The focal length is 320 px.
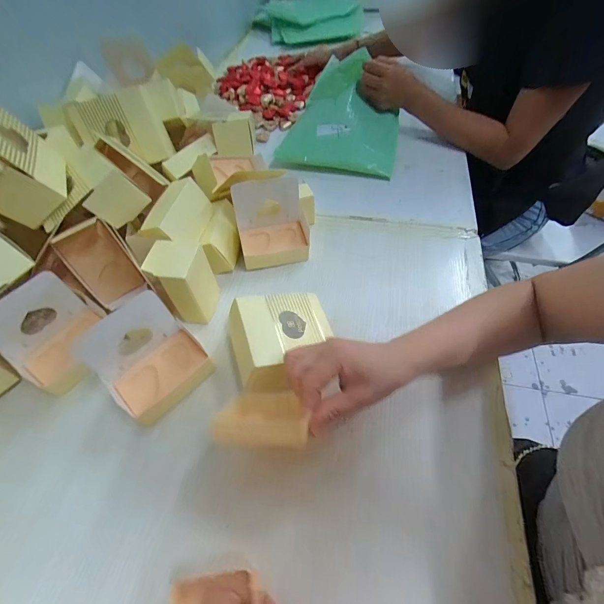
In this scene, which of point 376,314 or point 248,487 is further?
point 376,314

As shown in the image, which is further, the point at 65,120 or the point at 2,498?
the point at 65,120

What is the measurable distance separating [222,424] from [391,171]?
0.544m

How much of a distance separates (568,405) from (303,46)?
1.488 meters

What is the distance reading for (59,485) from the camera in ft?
1.112

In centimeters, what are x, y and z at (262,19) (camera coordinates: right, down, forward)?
(-14.3, -103.5, 118.6)

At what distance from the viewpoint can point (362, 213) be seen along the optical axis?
1.813 feet

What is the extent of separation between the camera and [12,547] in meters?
0.309

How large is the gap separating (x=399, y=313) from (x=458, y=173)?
0.331m

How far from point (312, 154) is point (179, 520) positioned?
23.48 inches

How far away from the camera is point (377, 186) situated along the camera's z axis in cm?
60.4

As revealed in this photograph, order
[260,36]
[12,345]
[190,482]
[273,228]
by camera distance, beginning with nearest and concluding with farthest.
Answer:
[190,482], [12,345], [273,228], [260,36]

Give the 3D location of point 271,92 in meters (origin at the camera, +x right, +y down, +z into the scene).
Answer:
(-0.077, -0.523, 0.807)

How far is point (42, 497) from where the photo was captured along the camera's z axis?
333mm

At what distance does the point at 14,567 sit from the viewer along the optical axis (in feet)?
0.984

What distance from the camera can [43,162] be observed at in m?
0.408

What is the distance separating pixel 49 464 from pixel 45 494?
0.095 feet

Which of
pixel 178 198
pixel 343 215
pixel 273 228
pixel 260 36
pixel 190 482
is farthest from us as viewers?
pixel 260 36

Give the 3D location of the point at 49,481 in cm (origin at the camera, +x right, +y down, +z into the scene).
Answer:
(-26.6, 18.9, 34.1)

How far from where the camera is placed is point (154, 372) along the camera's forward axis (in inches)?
14.58

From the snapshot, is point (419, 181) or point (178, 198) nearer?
point (178, 198)

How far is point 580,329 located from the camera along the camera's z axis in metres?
0.321

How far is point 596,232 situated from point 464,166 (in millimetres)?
1372
